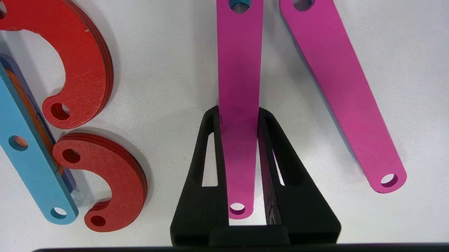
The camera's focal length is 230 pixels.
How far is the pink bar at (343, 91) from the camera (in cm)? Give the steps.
True size ≈ 2.0 cm
Edges: (326, 100), (366, 81)
Size in pixels = √((366 - 326)² + (100 - 81)²) = 44 px
Distance from the camera = focal length · true size / size in pixels = 230 · 2.0 / 44 = 10.5 cm
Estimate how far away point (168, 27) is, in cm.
10.9
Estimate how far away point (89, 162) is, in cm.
12.9
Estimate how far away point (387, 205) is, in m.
0.153
